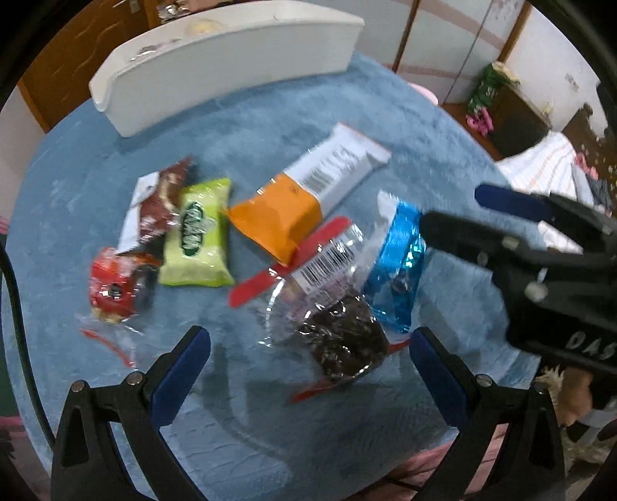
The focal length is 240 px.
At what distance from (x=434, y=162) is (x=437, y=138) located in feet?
0.158

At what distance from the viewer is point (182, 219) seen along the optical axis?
0.131 metres

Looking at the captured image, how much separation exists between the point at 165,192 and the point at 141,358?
0.346 ft

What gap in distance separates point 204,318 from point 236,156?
124mm

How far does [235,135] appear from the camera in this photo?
179 millimetres

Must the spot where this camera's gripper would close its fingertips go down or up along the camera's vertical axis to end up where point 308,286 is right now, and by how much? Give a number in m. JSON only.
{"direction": "up", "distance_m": 0.021}

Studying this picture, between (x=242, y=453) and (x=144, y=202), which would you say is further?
(x=144, y=202)

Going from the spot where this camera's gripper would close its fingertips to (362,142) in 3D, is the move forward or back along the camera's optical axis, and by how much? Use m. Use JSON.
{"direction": "forward", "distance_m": 0.030}

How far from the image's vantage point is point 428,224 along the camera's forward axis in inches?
3.83

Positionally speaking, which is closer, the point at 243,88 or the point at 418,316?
the point at 418,316

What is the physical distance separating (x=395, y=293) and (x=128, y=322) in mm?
168

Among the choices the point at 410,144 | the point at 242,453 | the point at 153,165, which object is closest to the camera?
the point at 242,453

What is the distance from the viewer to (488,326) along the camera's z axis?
0.439ft

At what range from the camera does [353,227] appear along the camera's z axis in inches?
5.97

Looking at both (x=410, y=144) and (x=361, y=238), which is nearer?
(x=361, y=238)

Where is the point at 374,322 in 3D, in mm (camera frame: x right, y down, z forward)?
(35, 32, 118)

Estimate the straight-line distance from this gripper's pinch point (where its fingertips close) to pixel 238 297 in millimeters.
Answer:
42

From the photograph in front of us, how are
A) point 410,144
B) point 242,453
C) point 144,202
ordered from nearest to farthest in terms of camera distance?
1. point 242,453
2. point 144,202
3. point 410,144

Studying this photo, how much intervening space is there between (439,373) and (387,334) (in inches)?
2.21

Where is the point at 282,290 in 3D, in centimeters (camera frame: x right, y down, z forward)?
(-1.4, 1.6, 13.4)

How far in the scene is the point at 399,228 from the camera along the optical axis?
0.128 meters

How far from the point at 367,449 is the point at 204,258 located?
5.80 inches

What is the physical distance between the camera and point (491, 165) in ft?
0.655

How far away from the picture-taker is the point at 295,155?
0.172 m

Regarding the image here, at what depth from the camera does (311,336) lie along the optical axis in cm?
11.5

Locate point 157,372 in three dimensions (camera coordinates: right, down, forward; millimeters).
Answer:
(-54, 40, 67)

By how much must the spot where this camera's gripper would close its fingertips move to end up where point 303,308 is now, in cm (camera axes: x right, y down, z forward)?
(-0.2, -0.9, -0.3)
